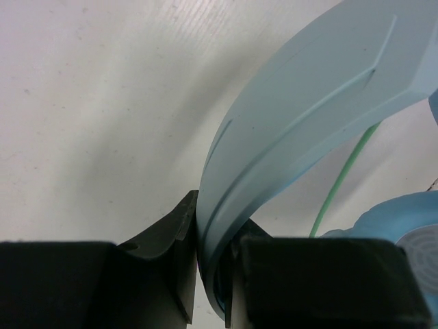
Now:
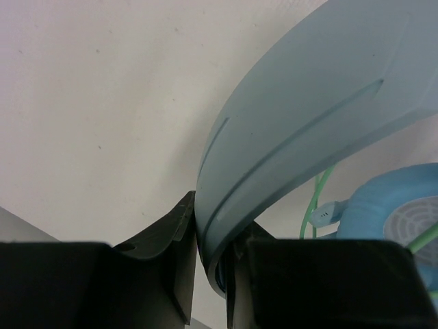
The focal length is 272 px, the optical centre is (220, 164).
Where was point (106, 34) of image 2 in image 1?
out of view
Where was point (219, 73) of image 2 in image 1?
[91, 135]
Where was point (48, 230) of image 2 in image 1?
out of view
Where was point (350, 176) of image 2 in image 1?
hidden
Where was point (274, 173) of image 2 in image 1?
moved
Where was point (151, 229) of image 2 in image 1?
on the gripper
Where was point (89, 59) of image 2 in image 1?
out of view
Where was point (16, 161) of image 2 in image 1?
out of view
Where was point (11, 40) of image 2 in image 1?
out of view
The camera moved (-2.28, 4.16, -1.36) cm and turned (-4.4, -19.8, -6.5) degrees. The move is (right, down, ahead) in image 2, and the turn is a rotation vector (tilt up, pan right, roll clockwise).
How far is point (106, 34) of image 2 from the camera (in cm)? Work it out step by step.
Same point in image 1: out of view, so can't triangulate
Estimated depth ≈ 29.9 cm
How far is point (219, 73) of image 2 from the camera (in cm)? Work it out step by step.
Same point in image 1: (91, 135)
Lens distortion: small
Without the rotation = (91, 135) rotated by (4.4, 19.8, 6.5) degrees = (197, 109)
Parallax in y = 109 - 73 = 36 px
Pixels from centre = 109 - 164 = -55 px
Depth = (focal length * move down - pixels from centre * move ahead) / parallax = (272 * 4.16 - (-55) * (-1.36)) / 36 = (1131.52 - 74.8) / 36 = 1056.72 / 36 = 29.4 cm
